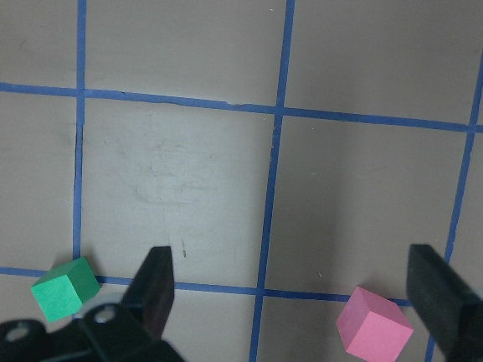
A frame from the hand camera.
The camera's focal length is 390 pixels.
> Is it true that the green cube at (x=69, y=284) is anywhere but the left half of the image?
No
> If you widened the canvas to add room next to the green cube at (x=69, y=284) on the side away from the pink cube at (x=374, y=328), which edge would you extend, left or right?
Left
> From the camera's view, if the gripper moved a little leftward, would the space between it and the pink cube at (x=374, y=328) get larger or smaller?
Larger
